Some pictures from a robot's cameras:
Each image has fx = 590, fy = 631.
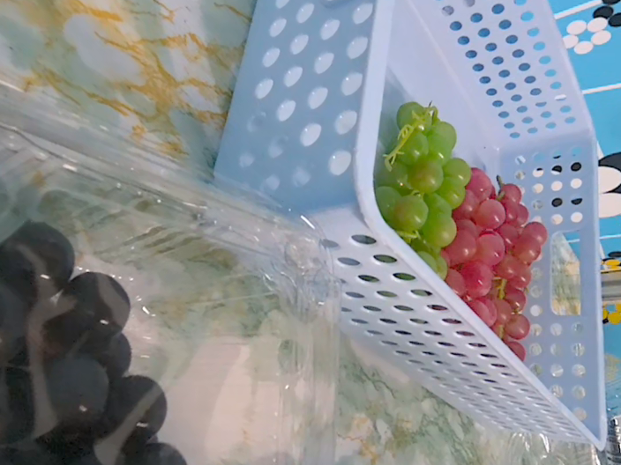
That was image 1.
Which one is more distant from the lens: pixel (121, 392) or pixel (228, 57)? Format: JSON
{"result": "pixel (228, 57)"}
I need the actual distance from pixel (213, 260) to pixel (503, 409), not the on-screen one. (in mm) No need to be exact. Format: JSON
{"result_mm": 235}
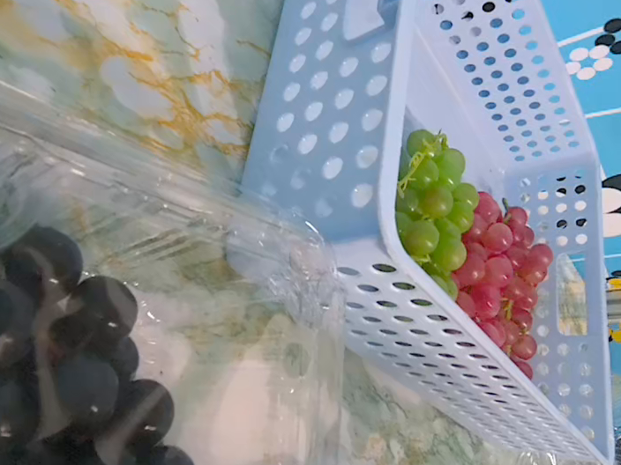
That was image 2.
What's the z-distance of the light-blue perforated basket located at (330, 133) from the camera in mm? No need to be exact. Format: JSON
{"result_mm": 226}
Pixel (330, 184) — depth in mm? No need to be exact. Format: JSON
{"result_mm": 213}
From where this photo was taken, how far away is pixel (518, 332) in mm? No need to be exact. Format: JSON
{"result_mm": 451}
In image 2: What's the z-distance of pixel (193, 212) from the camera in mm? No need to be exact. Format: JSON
{"result_mm": 234}
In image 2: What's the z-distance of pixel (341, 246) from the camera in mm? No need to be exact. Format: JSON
{"result_mm": 199}
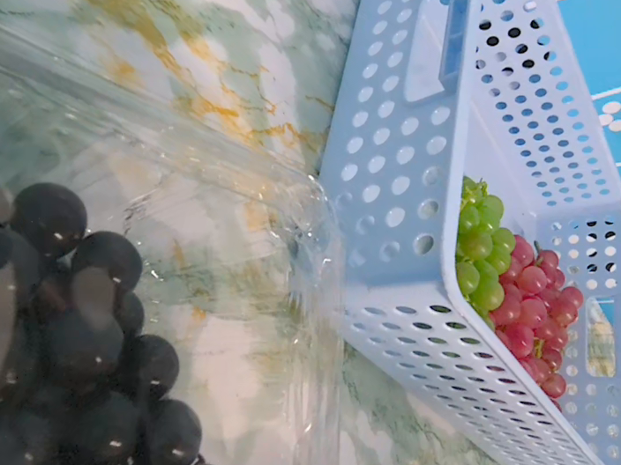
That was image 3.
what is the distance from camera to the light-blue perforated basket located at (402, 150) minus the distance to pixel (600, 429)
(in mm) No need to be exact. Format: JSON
{"result_mm": -204}
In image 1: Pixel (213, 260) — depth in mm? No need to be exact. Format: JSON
{"result_mm": 238}
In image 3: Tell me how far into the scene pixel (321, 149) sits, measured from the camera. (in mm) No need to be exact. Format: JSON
{"result_mm": 304}
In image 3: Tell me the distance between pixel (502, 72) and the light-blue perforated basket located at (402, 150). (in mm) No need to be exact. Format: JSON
{"result_mm": 235}
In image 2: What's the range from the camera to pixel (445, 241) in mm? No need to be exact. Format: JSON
{"result_mm": 346}
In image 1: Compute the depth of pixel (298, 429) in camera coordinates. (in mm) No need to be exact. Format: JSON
{"result_mm": 270}
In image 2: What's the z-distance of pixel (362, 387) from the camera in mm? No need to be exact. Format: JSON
{"result_mm": 317}
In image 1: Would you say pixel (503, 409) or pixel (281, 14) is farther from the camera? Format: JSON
{"result": "pixel (503, 409)"}
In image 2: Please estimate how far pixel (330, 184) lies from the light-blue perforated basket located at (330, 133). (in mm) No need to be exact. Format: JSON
{"result_mm": 23}
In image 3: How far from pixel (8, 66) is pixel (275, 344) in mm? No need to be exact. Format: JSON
{"result_mm": 142}
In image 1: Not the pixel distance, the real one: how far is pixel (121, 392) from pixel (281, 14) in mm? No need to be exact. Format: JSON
{"result_mm": 167}
